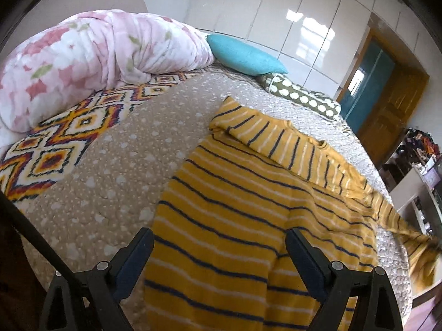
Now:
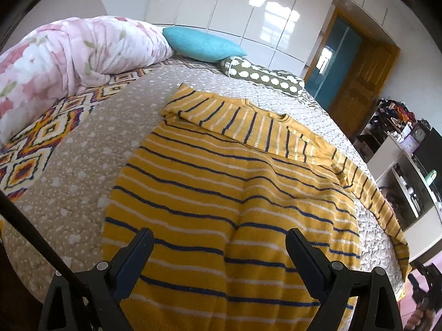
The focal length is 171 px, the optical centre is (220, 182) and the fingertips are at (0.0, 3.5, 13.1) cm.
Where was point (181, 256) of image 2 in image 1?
[228, 281]
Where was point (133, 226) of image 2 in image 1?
[183, 248]
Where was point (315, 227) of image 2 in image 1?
[345, 260]
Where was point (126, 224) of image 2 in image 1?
[176, 245]
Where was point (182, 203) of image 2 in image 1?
[230, 227]
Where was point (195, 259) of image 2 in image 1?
[241, 286]
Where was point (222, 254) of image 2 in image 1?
[266, 282]
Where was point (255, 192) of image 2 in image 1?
[299, 223]
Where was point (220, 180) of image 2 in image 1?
[266, 207]
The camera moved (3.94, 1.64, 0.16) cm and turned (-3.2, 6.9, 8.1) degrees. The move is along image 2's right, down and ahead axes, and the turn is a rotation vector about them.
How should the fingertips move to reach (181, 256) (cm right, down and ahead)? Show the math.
Match in image 1: (228, 281)
Lens distortion: too large to triangulate
Depth by eye ≈ 14.7 cm
Right of the camera ≈ -3.6 cm
Down from the camera ≈ 7.0 cm
Offset = (right, down, depth) − fingertips = (-3.6, 7.0, 14.7) − (0.0, 3.5, 13.1) = (-3.6, 3.5, 1.6) cm
Between the fingers? no
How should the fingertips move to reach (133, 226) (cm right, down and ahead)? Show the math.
Match in image 1: (183, 248)
Lens distortion: too large to triangulate
Depth by eye ≈ 15.2 cm
Right of the camera ≈ -8.7 cm
Down from the camera ≈ 4.4 cm
Offset = (right, down, depth) − fingertips = (-8.7, 4.4, 15.2) − (0.0, 3.5, 13.1) = (-8.7, 0.9, 2.1) cm
Between the fingers? no
